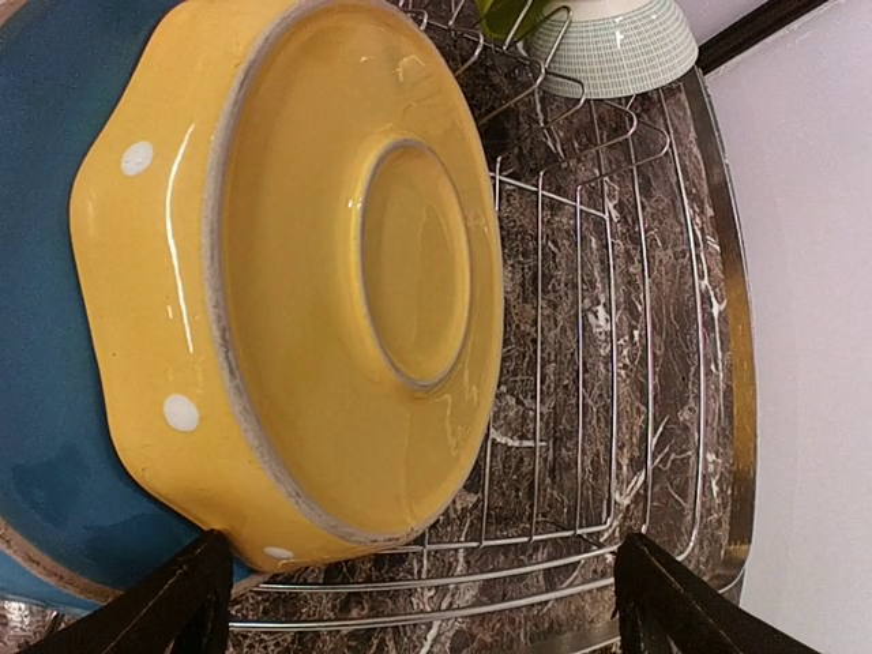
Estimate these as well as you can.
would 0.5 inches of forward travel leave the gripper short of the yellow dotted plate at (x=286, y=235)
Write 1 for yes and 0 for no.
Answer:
1
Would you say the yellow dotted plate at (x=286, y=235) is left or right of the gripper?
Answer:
Left, judging by the image.
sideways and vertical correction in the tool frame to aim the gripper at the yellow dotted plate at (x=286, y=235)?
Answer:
Move 1.1 inches to the left and 2.6 inches up.
